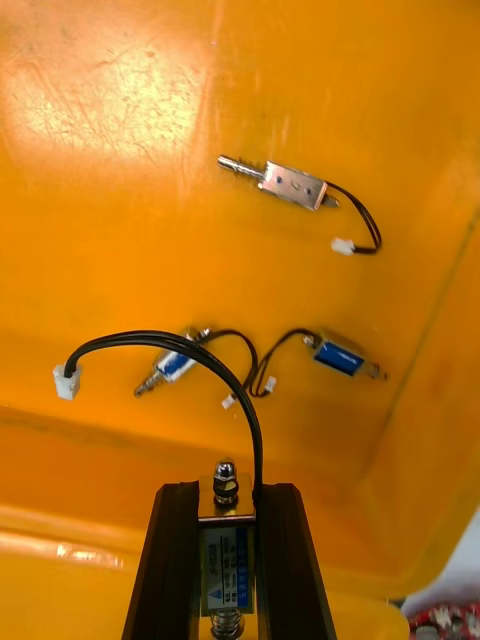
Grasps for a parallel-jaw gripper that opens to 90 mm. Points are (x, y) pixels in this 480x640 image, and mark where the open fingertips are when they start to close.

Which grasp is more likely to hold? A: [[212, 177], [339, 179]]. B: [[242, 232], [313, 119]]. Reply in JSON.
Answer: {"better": "B", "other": "slips"}

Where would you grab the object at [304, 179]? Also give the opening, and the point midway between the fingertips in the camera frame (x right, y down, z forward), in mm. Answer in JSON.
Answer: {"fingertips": [[256, 213], [282, 140]], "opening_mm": 37, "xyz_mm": [19, -66, 196]}

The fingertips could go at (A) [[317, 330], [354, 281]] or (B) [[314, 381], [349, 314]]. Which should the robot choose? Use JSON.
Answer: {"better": "B", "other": "finger_hits_object"}

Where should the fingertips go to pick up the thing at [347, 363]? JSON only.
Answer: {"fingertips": [[314, 374], [349, 322]]}

